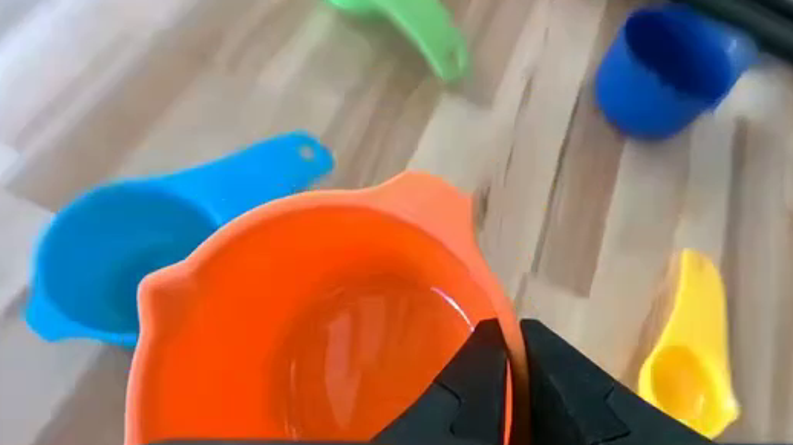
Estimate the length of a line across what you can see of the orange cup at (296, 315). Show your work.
Physical size ≈ 7.8 cm
Edges: (140, 286), (523, 358)
Size in the image = √((523 − 140)² + (358 − 286)²) = 390 px
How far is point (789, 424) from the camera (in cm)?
31.1
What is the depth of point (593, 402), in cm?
6.9
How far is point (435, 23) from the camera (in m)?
0.317
